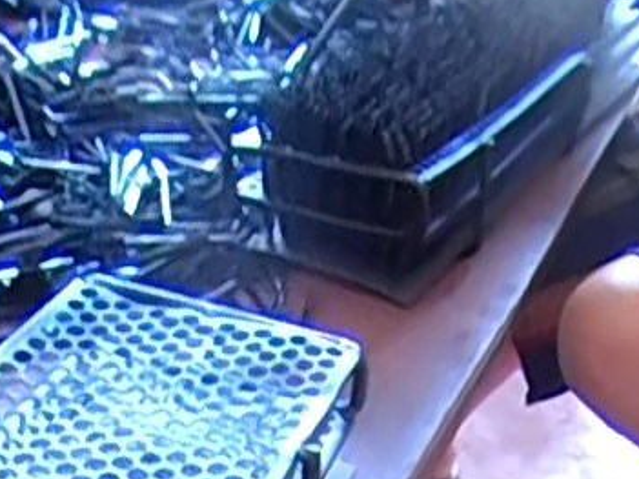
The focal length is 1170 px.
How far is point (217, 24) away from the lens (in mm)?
1157

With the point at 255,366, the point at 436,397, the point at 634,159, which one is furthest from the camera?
the point at 634,159

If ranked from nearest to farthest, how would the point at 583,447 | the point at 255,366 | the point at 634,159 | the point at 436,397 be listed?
1. the point at 255,366
2. the point at 436,397
3. the point at 634,159
4. the point at 583,447

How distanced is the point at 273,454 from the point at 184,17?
76.9 cm

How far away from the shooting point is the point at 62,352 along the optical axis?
52.3 centimetres

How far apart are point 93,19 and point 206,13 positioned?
0.107 meters

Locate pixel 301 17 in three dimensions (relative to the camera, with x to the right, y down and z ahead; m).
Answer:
(-0.017, -0.218, 1.174)

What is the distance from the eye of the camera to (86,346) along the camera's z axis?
530 mm

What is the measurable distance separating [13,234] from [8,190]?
2.71 inches

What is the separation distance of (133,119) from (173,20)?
22.4 centimetres

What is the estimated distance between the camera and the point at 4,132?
895mm

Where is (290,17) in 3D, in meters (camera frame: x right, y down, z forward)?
(-0.028, -0.217, 1.169)

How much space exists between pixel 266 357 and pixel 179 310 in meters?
0.055

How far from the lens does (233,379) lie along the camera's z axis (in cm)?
51.4

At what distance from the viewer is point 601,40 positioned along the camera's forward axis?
105.9 cm

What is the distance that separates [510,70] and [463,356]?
0.729 ft

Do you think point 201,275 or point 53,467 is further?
point 201,275

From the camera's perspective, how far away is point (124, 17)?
116.9cm

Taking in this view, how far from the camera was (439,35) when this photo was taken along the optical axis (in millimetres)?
868

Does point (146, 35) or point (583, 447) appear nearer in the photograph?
point (146, 35)

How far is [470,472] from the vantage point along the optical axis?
150.3 centimetres

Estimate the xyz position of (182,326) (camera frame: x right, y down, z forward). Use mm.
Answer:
(-63, 40, 546)

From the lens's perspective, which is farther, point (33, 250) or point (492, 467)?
point (492, 467)
